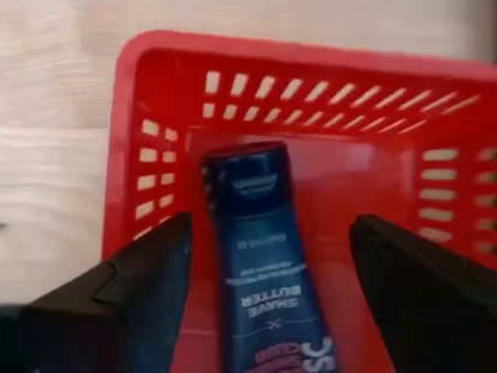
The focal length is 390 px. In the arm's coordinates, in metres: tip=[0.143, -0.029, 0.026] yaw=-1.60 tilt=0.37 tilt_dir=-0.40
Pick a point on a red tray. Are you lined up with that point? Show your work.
Red tray: pixel (436, 142)
Spot straight below the gripper: (261, 221)
Error right in the image ≈ 0.073 m
Error up in the image ≈ 0.026 m
Image right, in the arm's axes = (cos(yaw), sin(yaw)) = (cos(-1.60), sin(-1.60)) = (-0.029, -1.000)
Image up, in the arm's axes = (-sin(yaw), cos(yaw)) = (1.000, -0.029)
Move = error right · image right + error up · image up = 0.073 · (-0.029, -1.000) + 0.026 · (1.000, -0.029) = (0.024, -0.074) m
Goal = tip + move = (0.143, -0.029) + (0.024, -0.074) = (0.167, -0.103) m
Length of the move = √(0.024² + (-0.074)²) = 0.078 m
Lined up (within 0.02 m)? 0.078 ≥ 0.02, so no
